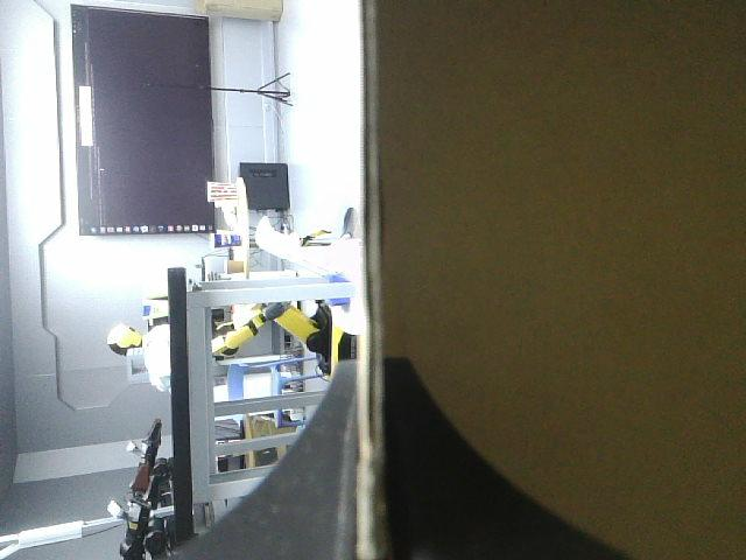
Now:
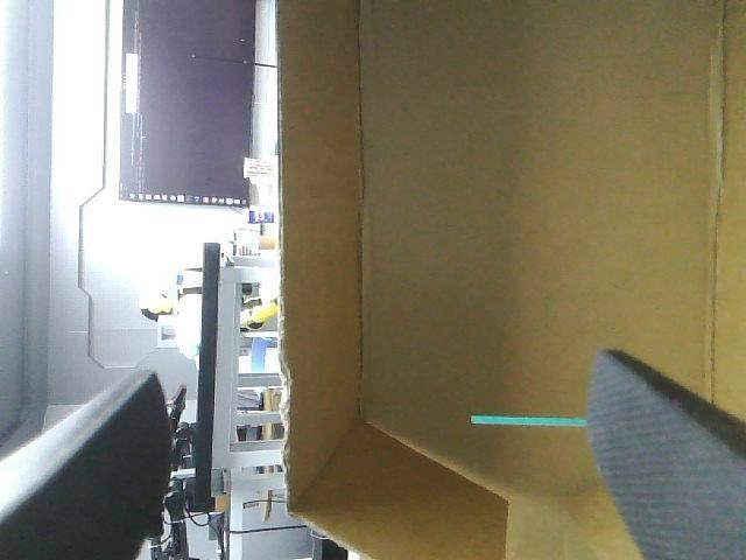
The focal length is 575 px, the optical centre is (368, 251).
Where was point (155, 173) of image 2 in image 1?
[116, 205]
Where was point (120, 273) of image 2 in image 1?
[86, 310]
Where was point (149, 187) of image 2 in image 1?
[111, 219]
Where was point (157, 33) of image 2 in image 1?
[109, 63]
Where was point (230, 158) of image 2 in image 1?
[192, 183]
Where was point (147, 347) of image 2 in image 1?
[119, 384]
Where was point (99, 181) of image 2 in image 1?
[58, 218]
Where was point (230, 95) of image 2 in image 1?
[188, 121]
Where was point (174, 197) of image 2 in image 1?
[137, 228]
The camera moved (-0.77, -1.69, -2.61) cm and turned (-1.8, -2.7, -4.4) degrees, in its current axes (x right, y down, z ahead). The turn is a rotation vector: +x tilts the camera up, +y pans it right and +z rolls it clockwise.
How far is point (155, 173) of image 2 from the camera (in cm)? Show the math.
In image 1: (116, 205)
Lens distortion: small
Corrected for the turn = (116, 205) rotated by (1.8, 2.7, 4.4) degrees = (152, 170)
Disparity in x = 152 − 155 = -3 px, too small to triangulate
Depth by eye ≈ 450.4 cm
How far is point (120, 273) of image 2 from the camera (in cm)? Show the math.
In image 1: (86, 310)
Lens distortion: small
Corrected for the turn = (86, 310) rotated by (1.8, 2.7, 4.4) degrees = (117, 270)
Disparity in x = 117 − 120 = -3 px, too small to triangulate
Depth by eye ≈ 449.8 cm
